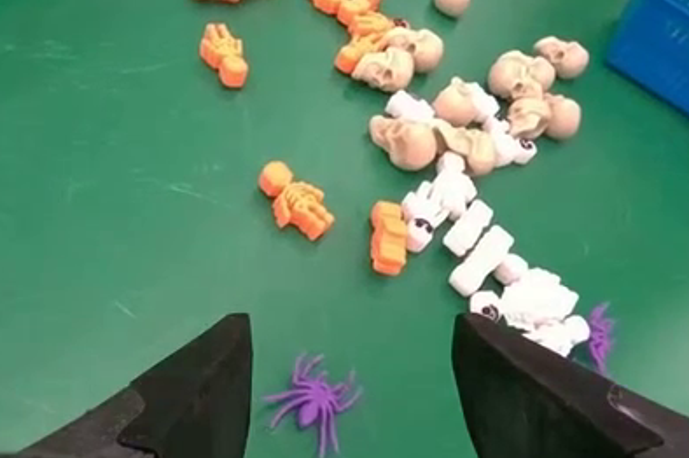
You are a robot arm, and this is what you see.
Q: To line the hand up with the cream skull figurine seen at 383,70, how far left or right, and how far up or down?
A: Shift it 28 mm to the right and 40 mm up.
Q: how much do we shift the wrist sideways to center the fingers on the small purple spider seen at 313,395
A: 6 mm to the left or so.
Q: depth of the small purple spider seen at 313,395
A: It's about 183 mm away.
Q: Robot, how far forward along the gripper's axis is the cream skull figurine seen at 383,70 from your fingertips?
A: 178 mm ahead.
